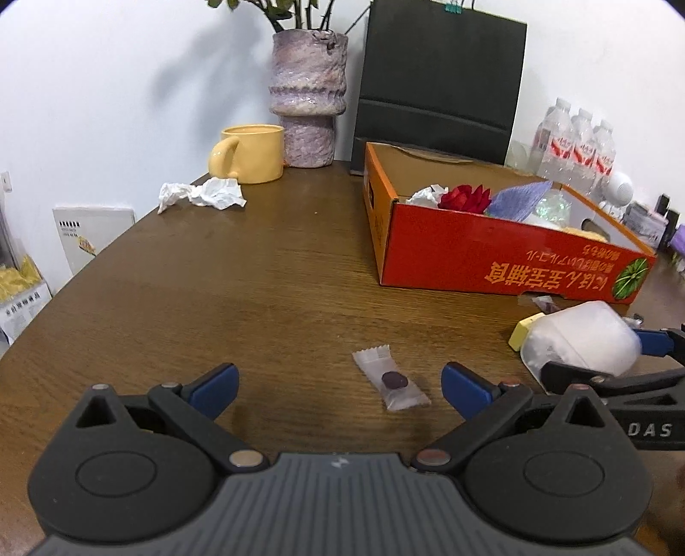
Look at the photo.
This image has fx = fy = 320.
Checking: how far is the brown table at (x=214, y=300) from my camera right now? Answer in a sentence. In camera coordinates, the brown table at (x=214, y=300) has a depth of 22.1 centimetres.
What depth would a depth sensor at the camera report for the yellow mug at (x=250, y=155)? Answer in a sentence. From the lens, the yellow mug at (x=250, y=155) is about 40.3 centimetres away.
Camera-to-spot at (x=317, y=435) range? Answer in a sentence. The range from the camera to the spot at (x=317, y=435) is 14.5 centimetres.
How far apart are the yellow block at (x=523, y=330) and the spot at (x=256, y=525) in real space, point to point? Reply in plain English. Straight-line distance, the yellow block at (x=523, y=330) to the spot at (x=256, y=525): 20.5 centimetres.
